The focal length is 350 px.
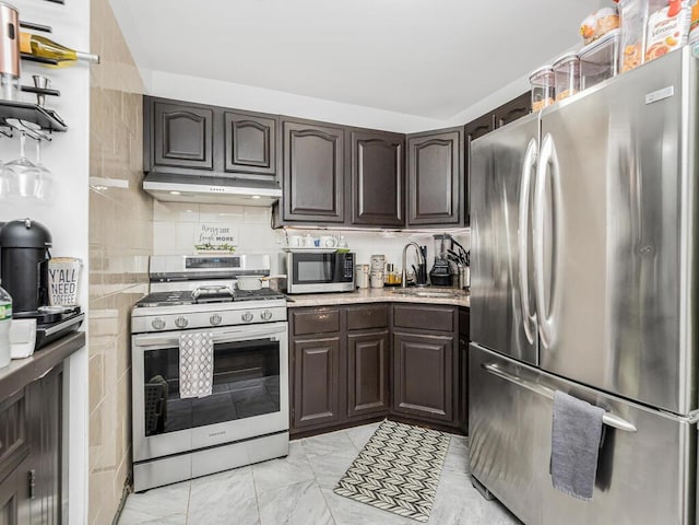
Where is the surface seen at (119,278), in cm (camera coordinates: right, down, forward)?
(-109, 8, 165)

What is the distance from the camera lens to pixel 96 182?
131 centimetres

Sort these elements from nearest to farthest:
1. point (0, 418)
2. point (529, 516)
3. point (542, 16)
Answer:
1. point (0, 418)
2. point (529, 516)
3. point (542, 16)

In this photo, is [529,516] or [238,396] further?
[238,396]

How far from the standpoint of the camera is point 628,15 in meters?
1.23

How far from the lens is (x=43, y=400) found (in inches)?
40.7

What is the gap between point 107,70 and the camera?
4.70 ft

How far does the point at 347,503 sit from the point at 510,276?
1.36 m

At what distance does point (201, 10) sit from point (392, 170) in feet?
5.31

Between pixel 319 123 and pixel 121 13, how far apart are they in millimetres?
1274

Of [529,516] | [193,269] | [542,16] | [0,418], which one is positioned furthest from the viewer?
[193,269]

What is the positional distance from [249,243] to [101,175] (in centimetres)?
141

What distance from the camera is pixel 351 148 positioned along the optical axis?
271 centimetres

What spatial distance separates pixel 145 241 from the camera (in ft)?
7.56

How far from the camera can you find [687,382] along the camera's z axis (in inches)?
38.4

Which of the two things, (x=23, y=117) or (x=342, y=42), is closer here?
(x=23, y=117)

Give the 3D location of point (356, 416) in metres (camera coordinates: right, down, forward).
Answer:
(0.05, 1.07, 2.44)

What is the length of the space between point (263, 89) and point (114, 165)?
5.34 ft

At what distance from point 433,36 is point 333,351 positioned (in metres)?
2.07

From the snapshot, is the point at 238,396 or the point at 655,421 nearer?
the point at 655,421

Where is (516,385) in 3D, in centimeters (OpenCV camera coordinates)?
(74, 54, 154)

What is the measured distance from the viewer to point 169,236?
255 cm

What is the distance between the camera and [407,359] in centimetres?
248
